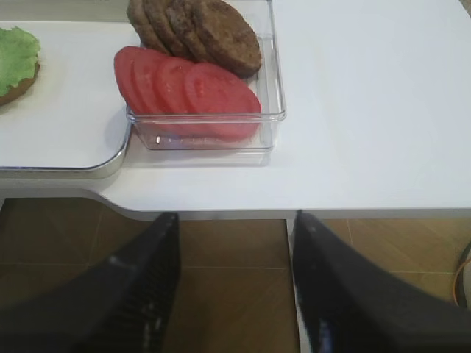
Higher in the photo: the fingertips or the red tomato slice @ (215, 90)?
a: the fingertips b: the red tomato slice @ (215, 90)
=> b
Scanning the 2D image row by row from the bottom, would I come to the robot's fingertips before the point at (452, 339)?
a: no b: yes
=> a
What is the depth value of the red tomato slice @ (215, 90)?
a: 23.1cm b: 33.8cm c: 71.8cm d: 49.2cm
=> b
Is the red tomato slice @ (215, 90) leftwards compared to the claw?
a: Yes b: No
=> a
